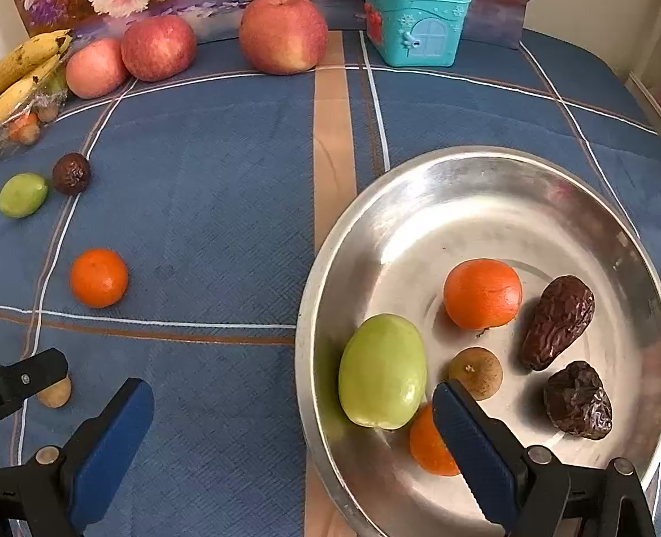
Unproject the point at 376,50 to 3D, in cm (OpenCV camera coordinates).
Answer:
(5.0, -21.0, 28.6)

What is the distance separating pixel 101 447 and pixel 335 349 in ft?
0.350

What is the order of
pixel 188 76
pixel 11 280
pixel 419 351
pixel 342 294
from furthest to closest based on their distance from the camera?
pixel 188 76 → pixel 11 280 → pixel 342 294 → pixel 419 351

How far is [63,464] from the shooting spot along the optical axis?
5.0cm

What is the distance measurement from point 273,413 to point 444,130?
212 millimetres

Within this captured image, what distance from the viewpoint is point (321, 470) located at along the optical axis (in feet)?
0.384

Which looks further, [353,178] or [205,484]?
[353,178]

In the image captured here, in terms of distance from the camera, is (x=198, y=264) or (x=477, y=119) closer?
(x=198, y=264)

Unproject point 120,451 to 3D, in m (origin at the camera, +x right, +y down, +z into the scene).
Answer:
(-0.054, 0.048, 0.069)

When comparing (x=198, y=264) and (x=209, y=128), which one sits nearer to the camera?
(x=198, y=264)

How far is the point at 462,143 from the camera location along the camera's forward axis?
219mm

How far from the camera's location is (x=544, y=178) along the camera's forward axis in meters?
0.182

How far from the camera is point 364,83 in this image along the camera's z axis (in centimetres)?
24.9

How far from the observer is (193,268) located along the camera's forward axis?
0.188 meters

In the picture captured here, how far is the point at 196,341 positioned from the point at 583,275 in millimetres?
238

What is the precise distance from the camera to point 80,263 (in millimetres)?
162

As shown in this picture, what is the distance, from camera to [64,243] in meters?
0.199

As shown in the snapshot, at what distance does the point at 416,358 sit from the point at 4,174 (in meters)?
0.421

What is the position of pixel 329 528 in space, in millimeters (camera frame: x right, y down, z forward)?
(3, 122, 130)

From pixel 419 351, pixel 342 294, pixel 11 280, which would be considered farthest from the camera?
pixel 11 280

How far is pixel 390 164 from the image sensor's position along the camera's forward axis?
0.207m

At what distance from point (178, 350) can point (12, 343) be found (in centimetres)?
14.6

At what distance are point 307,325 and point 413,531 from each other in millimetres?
103
